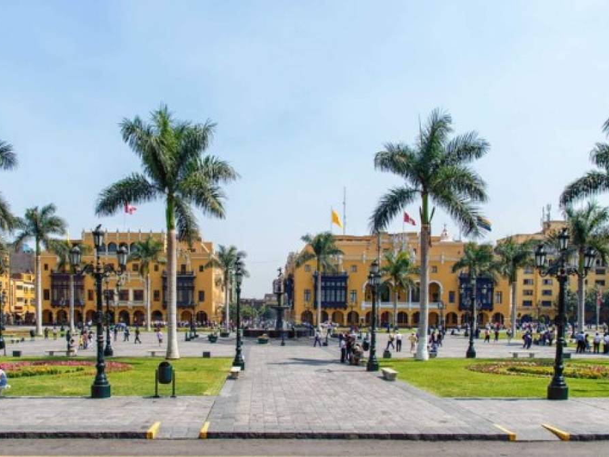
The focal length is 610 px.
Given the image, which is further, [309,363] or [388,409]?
[309,363]

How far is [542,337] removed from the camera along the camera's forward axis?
50.0 metres

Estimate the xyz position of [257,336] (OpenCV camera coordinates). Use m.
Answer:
(-4.26, 9.73, 55.50)

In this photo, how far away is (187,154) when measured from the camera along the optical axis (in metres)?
28.9

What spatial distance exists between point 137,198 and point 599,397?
2114cm

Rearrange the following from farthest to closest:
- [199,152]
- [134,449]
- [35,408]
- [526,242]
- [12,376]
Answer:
[526,242]
[199,152]
[12,376]
[35,408]
[134,449]

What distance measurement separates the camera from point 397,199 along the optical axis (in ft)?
102

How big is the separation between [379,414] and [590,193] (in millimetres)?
21927

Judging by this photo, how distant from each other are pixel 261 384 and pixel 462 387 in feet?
21.5

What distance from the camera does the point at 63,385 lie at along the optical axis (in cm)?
1931

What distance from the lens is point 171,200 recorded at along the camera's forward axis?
29275 millimetres

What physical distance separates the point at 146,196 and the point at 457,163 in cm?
1538

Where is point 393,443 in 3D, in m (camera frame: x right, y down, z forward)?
(1.76, 4.24, 12.24)

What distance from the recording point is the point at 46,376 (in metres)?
22.1

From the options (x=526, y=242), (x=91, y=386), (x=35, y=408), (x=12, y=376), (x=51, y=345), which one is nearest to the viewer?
(x=35, y=408)

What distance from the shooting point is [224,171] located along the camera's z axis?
96.7ft

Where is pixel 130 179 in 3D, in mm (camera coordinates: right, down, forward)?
(-8338, -2332, 29121)

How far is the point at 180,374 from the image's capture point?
2302 centimetres

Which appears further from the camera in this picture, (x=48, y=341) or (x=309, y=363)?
(x=48, y=341)

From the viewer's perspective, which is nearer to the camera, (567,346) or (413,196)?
(413,196)

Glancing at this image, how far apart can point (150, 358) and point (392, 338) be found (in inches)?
561

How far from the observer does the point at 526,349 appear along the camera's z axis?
42651mm

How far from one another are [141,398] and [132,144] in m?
14.7
